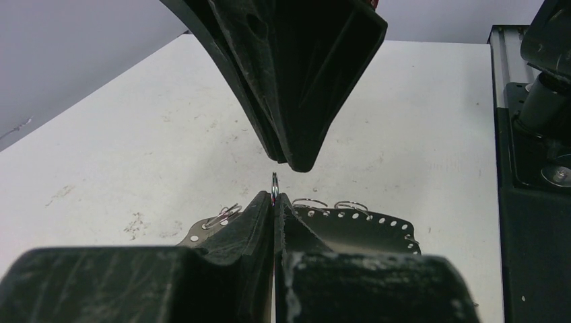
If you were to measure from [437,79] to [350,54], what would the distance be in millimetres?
388

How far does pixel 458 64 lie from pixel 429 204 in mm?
308

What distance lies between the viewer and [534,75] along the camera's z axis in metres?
0.421

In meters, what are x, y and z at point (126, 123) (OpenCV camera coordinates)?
(-0.265, -0.070, 0.487)

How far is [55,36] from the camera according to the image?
0.544 metres

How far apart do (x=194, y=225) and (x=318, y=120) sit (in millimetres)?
222

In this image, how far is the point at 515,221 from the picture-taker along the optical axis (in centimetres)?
26.5

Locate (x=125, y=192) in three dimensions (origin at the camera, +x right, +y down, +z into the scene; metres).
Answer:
(-0.200, 0.034, 0.366)

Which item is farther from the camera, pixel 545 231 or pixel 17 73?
pixel 17 73

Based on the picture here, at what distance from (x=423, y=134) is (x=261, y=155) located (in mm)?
207

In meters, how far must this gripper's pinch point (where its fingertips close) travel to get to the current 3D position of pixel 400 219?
0.183

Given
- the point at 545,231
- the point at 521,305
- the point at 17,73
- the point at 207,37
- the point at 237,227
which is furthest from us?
the point at 17,73

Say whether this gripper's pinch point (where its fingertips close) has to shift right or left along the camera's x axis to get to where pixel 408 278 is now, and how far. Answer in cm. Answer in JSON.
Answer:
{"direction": "right", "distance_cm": 1.8}

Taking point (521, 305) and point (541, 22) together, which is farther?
point (541, 22)

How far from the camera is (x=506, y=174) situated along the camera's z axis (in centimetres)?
30.2

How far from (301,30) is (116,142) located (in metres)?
0.430

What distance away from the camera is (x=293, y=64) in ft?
0.396

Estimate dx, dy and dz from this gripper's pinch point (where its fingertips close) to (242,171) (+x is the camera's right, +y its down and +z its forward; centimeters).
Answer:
(-4.7, -0.8, 21.4)

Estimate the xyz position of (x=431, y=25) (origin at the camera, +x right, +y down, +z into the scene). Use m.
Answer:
(0.292, -0.274, 0.568)

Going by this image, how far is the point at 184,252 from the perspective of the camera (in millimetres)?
36

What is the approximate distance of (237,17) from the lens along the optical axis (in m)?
0.101

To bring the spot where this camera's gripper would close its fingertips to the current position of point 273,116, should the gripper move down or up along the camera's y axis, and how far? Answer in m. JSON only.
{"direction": "up", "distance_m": 0.039}

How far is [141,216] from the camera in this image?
0.334 m

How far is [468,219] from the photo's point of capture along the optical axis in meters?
0.274

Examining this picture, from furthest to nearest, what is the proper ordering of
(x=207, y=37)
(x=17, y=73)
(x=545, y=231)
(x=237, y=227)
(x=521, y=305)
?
(x=17, y=73), (x=545, y=231), (x=521, y=305), (x=207, y=37), (x=237, y=227)

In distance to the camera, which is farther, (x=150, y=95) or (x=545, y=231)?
(x=150, y=95)

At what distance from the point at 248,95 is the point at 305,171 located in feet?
0.155
